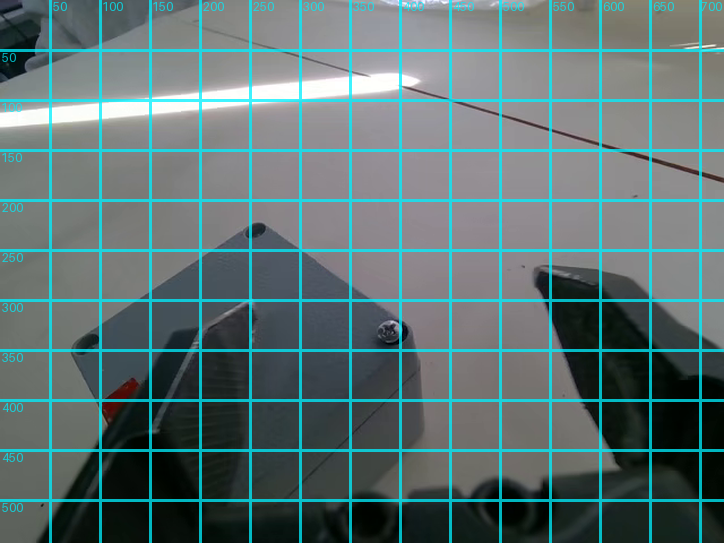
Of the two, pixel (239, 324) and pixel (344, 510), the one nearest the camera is pixel (344, 510).
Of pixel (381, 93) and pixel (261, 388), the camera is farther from pixel (381, 93).
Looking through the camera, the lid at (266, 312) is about 12.3 cm away.
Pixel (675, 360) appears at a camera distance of 6.0 cm.
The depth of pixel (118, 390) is 11.1 cm.
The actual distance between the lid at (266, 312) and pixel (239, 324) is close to 1.6 cm.
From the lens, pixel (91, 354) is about 12.2 cm away.
